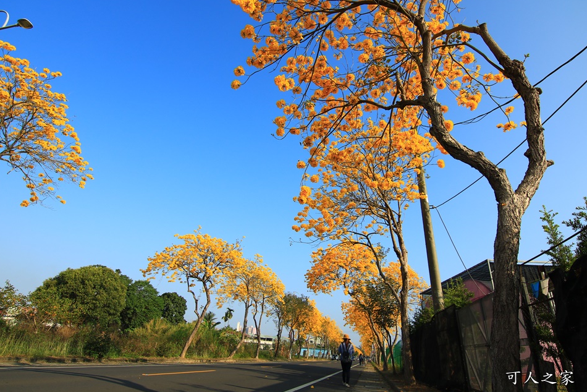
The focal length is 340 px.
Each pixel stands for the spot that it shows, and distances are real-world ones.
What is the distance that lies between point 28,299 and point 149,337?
26.4ft

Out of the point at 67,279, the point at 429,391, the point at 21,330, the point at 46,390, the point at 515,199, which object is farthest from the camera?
the point at 67,279

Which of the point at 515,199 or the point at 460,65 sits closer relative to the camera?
the point at 515,199

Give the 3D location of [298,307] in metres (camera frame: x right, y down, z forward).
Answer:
(0.55, 13.43, 41.00)

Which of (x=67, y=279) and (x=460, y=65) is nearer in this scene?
(x=460, y=65)

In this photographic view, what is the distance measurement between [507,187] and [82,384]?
27.7 feet

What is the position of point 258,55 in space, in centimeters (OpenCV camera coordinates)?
(-64, -257, 615)

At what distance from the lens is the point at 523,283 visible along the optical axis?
4.48 metres

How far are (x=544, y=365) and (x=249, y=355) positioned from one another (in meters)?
33.5

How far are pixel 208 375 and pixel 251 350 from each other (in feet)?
88.7

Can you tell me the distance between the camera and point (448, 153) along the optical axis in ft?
15.7

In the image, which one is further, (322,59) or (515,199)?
(322,59)

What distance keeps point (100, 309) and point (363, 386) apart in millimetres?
32886

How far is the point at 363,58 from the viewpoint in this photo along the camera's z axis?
7.20 m

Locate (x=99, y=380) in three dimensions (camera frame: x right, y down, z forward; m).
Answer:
(-4.42, 4.19, 7.68)

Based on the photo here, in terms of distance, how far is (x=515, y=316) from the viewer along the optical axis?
3.73 meters

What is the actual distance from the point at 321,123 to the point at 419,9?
100 inches

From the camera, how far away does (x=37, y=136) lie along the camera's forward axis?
11992 millimetres

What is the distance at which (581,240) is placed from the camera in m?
3.61

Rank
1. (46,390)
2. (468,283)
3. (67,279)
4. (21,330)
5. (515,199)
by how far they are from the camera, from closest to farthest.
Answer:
1. (515,199)
2. (46,390)
3. (21,330)
4. (468,283)
5. (67,279)

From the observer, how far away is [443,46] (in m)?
6.03

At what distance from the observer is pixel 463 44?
5340mm

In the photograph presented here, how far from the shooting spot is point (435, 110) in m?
4.85
